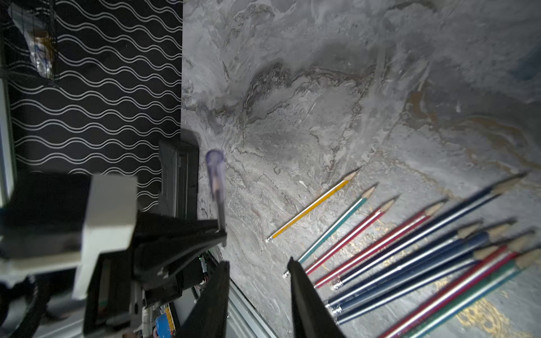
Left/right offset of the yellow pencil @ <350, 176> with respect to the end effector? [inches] Right by 4in
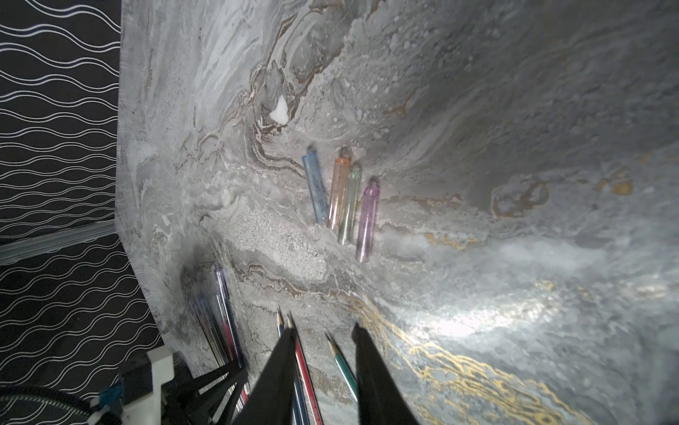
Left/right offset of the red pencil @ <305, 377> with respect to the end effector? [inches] Left by 1in
